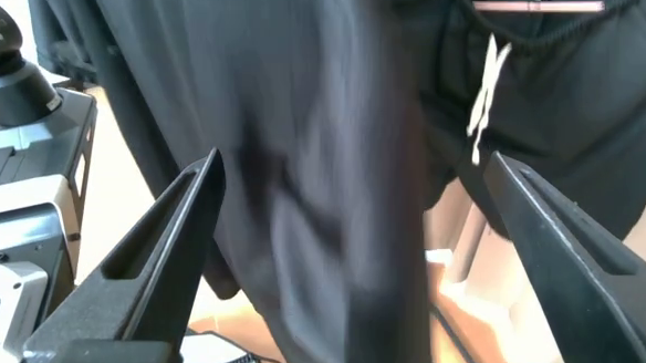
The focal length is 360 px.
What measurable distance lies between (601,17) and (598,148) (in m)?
0.179

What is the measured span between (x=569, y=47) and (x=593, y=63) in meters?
0.033

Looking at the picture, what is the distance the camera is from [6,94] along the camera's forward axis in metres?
0.469

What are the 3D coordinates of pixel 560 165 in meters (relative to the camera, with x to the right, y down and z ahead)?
(0.324, -0.022, 0.475)

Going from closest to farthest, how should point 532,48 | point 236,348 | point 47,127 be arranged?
point 532,48 → point 47,127 → point 236,348

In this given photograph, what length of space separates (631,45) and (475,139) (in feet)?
0.598

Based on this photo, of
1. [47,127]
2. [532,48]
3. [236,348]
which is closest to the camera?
[532,48]

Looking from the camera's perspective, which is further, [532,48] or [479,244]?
[479,244]

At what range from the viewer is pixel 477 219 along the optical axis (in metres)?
0.856

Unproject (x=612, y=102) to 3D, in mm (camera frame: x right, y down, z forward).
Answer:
(316, -87, 377)

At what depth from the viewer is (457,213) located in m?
0.975

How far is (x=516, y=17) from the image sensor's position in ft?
1.335

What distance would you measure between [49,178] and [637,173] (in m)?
0.764

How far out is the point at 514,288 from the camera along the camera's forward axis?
92.9cm

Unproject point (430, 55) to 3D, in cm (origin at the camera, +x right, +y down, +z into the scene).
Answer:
(13.7, -16.0, 44.8)

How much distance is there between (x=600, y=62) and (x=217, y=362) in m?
0.871

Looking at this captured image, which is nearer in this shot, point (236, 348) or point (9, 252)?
point (9, 252)

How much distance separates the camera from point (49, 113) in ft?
1.677

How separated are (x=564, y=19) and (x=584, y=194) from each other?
25.7cm

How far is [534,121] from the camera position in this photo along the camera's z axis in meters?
0.433

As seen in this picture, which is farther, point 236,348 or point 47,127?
point 236,348

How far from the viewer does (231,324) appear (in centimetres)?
107.4

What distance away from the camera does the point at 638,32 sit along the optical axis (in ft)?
1.096
